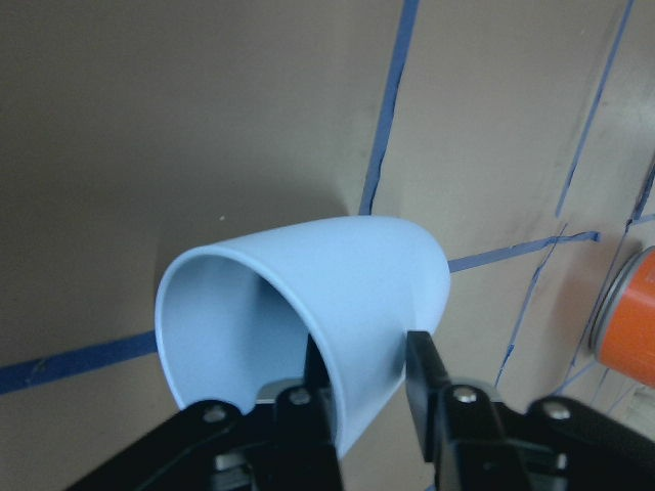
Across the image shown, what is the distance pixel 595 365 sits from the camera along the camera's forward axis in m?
0.713

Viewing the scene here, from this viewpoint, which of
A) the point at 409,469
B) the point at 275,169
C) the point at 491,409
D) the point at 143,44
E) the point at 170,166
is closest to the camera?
the point at 491,409

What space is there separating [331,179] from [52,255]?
0.132 meters

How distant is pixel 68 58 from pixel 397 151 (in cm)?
17.0

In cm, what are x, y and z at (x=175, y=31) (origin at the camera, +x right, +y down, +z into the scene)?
(-5.4, -7.4, 16.5)

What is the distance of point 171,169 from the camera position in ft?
0.587

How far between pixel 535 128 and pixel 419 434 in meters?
0.316

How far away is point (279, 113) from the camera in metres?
0.208

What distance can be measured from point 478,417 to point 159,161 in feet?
0.453

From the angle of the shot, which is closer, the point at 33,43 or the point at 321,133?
the point at 33,43

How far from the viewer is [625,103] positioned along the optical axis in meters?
0.472

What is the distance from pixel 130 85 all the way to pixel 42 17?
0.031 meters

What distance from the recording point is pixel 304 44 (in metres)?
0.205

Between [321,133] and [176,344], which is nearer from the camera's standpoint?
[176,344]

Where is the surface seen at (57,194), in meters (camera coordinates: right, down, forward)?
(-0.089, -0.016, 0.153)

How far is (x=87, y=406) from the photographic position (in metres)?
0.182

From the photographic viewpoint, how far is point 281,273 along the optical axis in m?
0.138

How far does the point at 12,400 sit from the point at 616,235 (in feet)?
2.136

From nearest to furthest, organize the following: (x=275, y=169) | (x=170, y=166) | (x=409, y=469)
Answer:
(x=170, y=166) < (x=275, y=169) < (x=409, y=469)

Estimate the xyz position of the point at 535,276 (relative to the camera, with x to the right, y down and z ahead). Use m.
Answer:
(0.195, 0.031, 0.452)

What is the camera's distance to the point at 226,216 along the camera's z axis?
0.667 ft

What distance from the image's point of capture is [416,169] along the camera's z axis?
28.4cm
